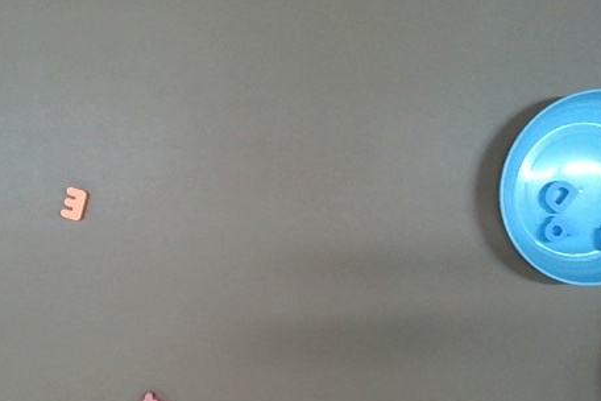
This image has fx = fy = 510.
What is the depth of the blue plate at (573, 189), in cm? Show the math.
Actual span ≈ 19.2 cm
Edges: (575, 94), (575, 284)
Span in the image = 284 − 94 = 190 px
Distance = focal length × actual span ÷ span in the image = 510 × 19.2 ÷ 190 = 51.5 cm
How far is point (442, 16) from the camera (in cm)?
51.7
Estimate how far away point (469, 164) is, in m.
0.53
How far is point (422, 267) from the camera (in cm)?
54.6
